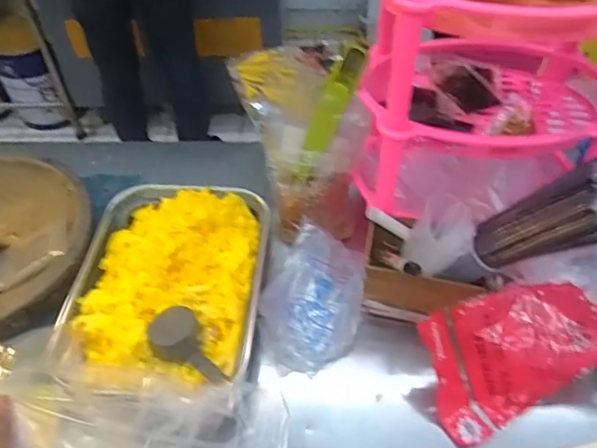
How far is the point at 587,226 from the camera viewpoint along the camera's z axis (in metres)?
0.47

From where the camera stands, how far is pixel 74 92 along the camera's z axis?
82.64 inches

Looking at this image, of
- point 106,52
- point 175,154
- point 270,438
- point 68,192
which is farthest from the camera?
point 106,52

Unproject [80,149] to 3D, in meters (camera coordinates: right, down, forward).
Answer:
(-0.332, -0.114, 0.824)

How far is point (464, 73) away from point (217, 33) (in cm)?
125.7

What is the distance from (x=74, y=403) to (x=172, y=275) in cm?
23.4

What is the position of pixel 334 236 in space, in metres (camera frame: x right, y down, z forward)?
(0.048, 0.016, 0.708)

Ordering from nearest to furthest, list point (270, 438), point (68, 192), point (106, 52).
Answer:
point (270, 438) < point (68, 192) < point (106, 52)

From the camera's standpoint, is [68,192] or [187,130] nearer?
[68,192]

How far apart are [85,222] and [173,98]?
4.143 ft

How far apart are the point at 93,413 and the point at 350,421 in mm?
266

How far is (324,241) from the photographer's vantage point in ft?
2.24

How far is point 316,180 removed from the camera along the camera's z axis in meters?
0.69

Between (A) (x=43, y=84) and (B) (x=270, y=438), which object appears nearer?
(B) (x=270, y=438)

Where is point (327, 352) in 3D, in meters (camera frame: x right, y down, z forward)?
(0.033, 0.145, 0.610)

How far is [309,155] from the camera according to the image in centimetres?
67.9

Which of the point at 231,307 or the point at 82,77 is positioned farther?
the point at 82,77

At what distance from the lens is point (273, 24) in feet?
5.87

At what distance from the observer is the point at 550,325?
0.55m

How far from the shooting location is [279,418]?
1.516ft

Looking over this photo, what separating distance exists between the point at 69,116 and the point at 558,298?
6.956 feet

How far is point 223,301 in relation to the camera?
0.60 m

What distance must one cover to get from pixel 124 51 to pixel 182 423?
1474 mm
